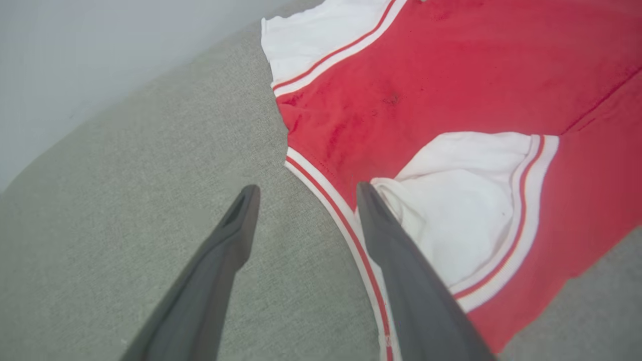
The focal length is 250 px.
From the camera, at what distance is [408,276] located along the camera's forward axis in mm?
66

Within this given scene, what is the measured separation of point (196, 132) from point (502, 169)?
268mm

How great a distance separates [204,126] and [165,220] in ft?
0.318

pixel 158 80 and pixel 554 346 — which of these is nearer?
pixel 554 346

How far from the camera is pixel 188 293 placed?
0.062m

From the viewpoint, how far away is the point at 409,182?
18.0 centimetres

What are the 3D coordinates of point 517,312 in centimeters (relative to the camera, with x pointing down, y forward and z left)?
(8.7, 14.5, -12.1)

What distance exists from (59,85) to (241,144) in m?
0.450

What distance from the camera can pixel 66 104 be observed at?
438 mm

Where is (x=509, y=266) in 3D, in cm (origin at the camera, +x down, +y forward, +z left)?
(5.9, 15.0, -11.8)

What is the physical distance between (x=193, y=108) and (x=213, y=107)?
2.6cm

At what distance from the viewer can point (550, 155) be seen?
0.567ft

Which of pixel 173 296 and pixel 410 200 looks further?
pixel 410 200

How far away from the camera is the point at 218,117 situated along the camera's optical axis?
247 millimetres

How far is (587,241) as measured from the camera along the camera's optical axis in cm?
15.1

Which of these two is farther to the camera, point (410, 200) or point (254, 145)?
point (254, 145)

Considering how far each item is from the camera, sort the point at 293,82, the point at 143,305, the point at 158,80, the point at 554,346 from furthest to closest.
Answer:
the point at 158,80
the point at 293,82
the point at 143,305
the point at 554,346

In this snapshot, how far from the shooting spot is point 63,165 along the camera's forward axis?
273 mm

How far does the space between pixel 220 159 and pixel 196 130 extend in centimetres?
5.0

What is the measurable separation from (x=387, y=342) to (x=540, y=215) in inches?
5.18

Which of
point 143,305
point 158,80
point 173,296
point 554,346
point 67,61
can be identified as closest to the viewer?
point 173,296

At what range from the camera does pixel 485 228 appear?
16.0 centimetres

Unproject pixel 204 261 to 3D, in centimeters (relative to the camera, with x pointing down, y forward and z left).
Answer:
(2.6, 7.0, 3.4)
